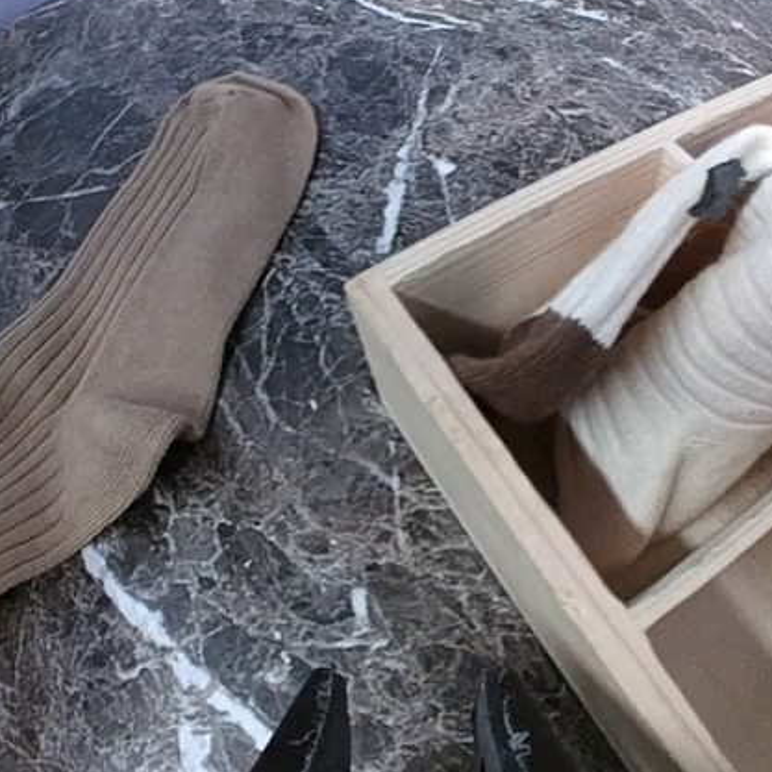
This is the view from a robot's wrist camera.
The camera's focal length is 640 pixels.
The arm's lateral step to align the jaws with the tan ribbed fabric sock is 10.7 centimetres to the left.
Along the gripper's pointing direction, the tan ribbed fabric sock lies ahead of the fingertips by 8.6 centimetres.
